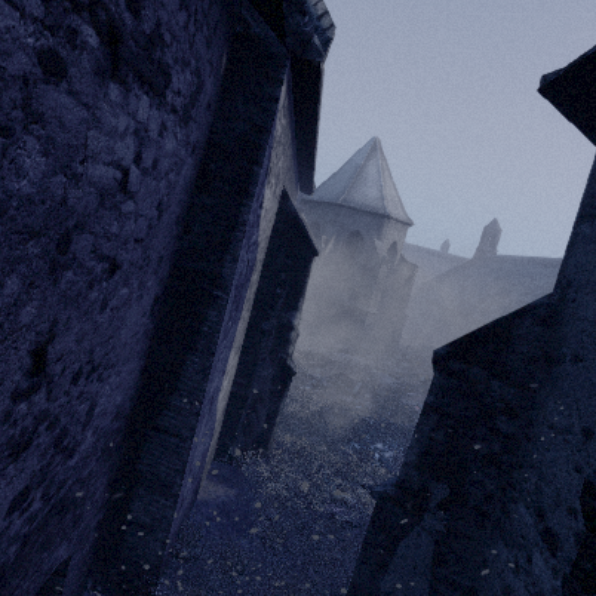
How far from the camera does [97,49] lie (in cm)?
245

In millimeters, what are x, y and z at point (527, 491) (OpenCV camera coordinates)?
(2249, 1898, 4789)

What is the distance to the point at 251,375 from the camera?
9.90 metres

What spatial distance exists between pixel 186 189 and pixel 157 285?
3.55ft

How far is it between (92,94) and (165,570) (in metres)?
5.95

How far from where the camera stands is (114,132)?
292 centimetres

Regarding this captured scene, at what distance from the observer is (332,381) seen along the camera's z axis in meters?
17.0

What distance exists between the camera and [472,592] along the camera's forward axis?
17.4 ft

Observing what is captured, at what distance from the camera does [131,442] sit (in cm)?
582

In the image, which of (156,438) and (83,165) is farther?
(156,438)

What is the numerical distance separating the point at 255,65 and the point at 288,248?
4.63 m

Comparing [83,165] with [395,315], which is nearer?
[83,165]

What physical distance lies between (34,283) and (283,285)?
7307 mm

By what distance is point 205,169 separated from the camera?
5411mm

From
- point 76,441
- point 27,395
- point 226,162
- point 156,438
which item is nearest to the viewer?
point 27,395

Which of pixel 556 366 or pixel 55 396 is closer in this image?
pixel 55 396

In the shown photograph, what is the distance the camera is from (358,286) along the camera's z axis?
26749 millimetres

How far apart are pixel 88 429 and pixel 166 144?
2.53m

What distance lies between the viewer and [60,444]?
11.5 feet

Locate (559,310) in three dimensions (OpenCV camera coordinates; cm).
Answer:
(270, 12, 497)

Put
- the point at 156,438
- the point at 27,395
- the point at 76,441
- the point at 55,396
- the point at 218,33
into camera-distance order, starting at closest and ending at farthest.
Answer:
the point at 27,395
the point at 55,396
the point at 76,441
the point at 218,33
the point at 156,438

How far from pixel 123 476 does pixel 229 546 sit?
7.41ft

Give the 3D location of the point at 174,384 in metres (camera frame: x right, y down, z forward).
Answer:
(-1.50, 1.03, 5.71)
